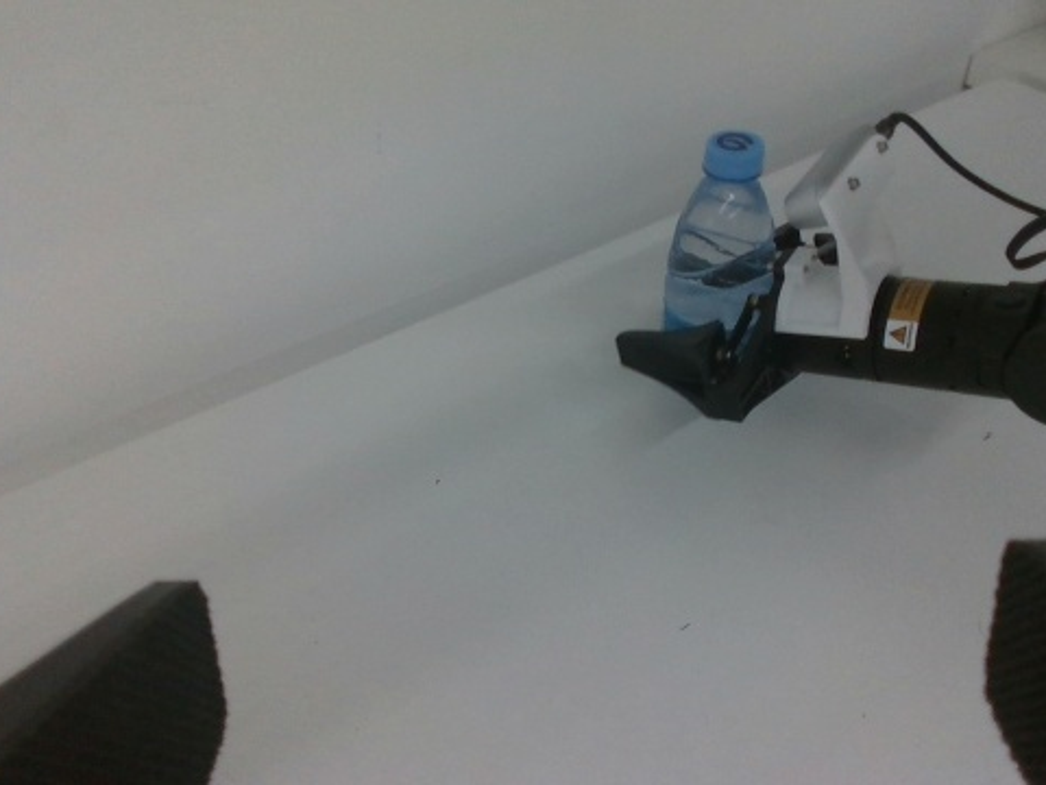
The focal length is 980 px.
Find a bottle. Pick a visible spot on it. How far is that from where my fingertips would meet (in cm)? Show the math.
Where the fingertips would meet: pixel (604, 635), depth ≈ 11.9 cm
Bottle: pixel (724, 232), depth ≈ 55.1 cm
Forward = object depth - fingertip depth = 55.1 - 11.9 = 43.2 cm
Right of the fingertips ≈ 8.1 cm
Down from the fingertips ≈ -12.1 cm
Total distance = √(forward² + right² + down²) = √(43.2² + 8.1² + (-12.1)²) = 45.6 cm
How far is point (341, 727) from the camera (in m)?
0.465
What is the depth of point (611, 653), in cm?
49.0
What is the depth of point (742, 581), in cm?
52.0
